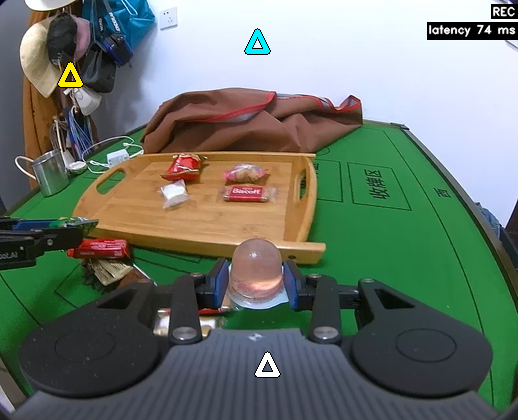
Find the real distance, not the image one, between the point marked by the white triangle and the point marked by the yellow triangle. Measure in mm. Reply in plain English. Straight line: 996 mm.
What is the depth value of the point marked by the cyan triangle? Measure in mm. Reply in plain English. It's 718 mm away.
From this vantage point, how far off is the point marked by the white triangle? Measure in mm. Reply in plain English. The camera is 46 mm from the point marked by the white triangle.
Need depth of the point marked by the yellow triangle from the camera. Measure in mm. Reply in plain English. Around 581 mm.
